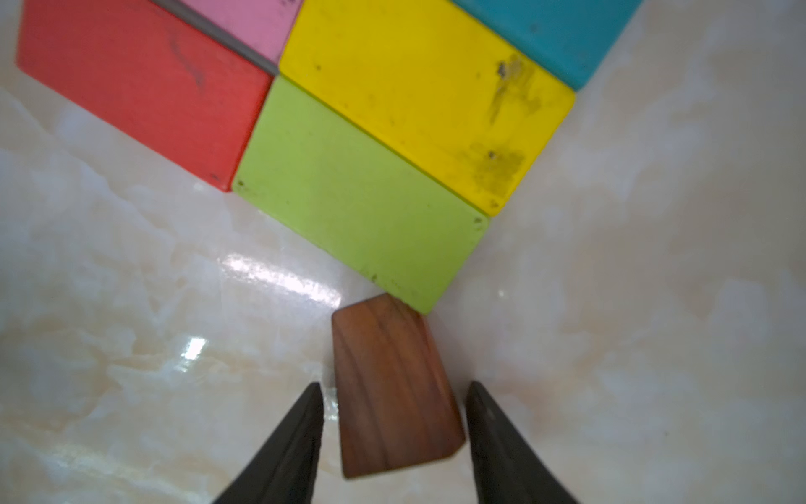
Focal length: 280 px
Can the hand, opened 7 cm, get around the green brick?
Yep.
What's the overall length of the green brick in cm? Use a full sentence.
At its longest, the green brick measures roughly 6 cm.
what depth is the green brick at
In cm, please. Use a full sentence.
The green brick sits 7 cm from the camera.
